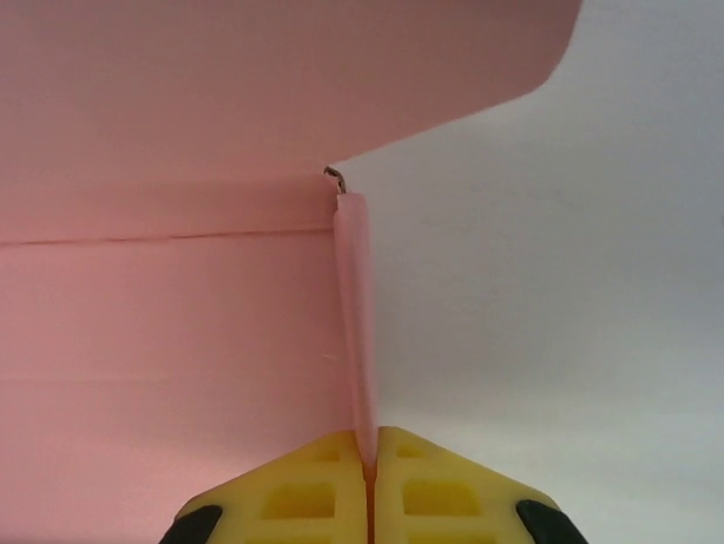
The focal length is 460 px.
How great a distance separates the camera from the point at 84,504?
13.0 cm

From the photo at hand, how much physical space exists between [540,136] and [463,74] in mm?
29

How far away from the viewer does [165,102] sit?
129mm

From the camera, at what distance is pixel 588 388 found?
13.3 centimetres

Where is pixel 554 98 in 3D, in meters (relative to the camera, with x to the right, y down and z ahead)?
(0.057, -0.051, 0.135)

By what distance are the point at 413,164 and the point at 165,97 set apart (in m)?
0.073

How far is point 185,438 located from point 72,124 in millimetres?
94

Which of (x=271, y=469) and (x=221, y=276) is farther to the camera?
(x=221, y=276)

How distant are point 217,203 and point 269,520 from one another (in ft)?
0.295

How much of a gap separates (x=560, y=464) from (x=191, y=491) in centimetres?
10.6

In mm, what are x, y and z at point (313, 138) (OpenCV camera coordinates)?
(-14, -38, 131)

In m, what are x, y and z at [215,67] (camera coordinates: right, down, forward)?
(-0.042, -0.058, 0.130)

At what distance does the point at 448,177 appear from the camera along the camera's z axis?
0.437 feet

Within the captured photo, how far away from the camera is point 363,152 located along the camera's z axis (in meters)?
0.132

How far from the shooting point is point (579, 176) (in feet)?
0.442

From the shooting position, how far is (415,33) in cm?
13.1

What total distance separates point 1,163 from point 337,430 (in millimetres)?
121

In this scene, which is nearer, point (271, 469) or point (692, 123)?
point (271, 469)

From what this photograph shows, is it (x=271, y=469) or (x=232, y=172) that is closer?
(x=271, y=469)

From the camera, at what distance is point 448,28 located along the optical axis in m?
0.132

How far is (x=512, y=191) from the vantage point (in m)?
0.134
